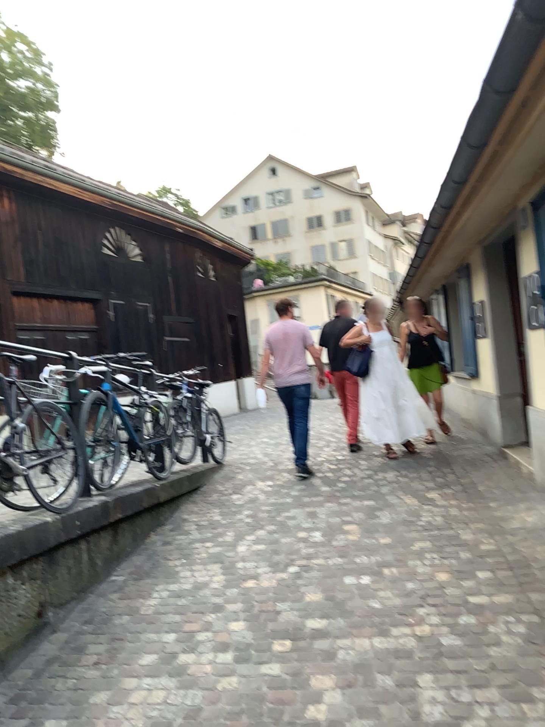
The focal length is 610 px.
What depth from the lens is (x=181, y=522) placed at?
4.93m

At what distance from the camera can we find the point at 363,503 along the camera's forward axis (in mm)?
4961

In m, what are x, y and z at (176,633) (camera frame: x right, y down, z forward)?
(-0.50, 1.38, 3.09)

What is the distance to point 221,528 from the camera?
4695 millimetres

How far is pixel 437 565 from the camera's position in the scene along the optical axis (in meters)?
3.56

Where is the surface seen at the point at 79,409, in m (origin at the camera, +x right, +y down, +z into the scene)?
(-1.32, 0.32, 4.12)

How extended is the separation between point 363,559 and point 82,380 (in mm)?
2230

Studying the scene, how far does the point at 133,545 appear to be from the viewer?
14.6ft

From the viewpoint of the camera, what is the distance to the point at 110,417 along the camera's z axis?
4.67m

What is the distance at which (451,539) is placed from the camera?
12.9ft

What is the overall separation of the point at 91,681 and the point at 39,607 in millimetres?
677

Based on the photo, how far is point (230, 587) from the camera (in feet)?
11.7

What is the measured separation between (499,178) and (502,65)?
57.3 inches

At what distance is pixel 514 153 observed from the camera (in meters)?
3.40

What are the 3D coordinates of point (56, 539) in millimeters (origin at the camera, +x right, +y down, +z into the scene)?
(-1221, 1003, 3416)

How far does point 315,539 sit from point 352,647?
147cm

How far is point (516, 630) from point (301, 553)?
5.06 feet

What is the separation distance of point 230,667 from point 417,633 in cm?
88
